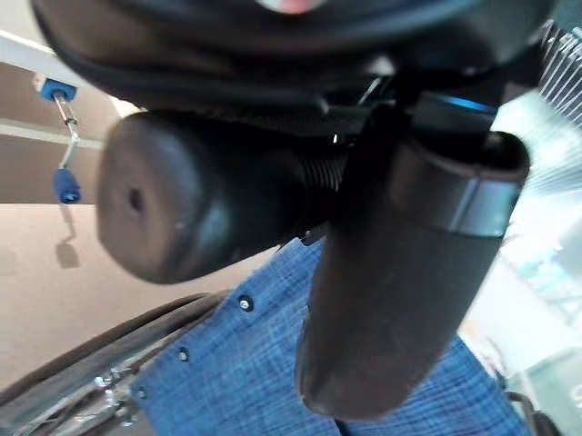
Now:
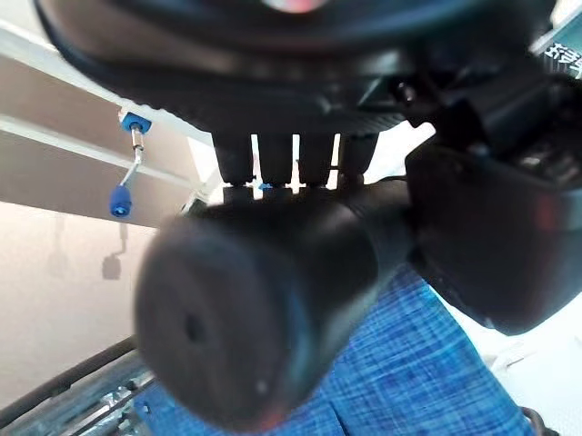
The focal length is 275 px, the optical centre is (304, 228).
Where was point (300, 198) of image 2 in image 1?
moved
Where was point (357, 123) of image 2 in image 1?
on the gripper
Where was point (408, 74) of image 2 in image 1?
on the gripper
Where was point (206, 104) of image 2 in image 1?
on the gripper
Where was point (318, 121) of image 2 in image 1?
on the gripper
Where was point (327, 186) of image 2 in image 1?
hidden
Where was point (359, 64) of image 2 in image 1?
on the gripper
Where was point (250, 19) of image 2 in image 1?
on the gripper
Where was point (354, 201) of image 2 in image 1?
on the gripper
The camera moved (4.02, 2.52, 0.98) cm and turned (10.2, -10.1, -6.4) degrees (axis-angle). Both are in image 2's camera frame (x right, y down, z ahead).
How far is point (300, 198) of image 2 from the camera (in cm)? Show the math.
Same point in image 1: it moved, so can't triangulate
Estimated depth ≈ 6.2 cm
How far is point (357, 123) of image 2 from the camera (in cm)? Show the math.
Same point in image 1: it moves with the camera, so can't triangulate
Estimated depth ≈ 6.8 cm
